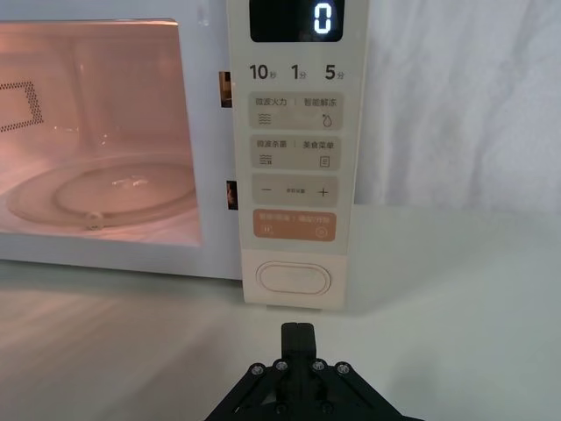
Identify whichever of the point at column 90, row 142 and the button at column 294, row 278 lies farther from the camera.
The point at column 90, row 142
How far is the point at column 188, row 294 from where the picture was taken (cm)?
Approx. 31.0 cm
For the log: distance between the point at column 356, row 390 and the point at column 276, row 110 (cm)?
Approx. 15.8 cm
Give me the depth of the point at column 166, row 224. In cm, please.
Approx. 33.3 cm
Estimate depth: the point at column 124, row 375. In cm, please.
Approx. 23.4 cm
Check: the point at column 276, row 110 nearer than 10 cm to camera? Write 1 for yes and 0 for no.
0
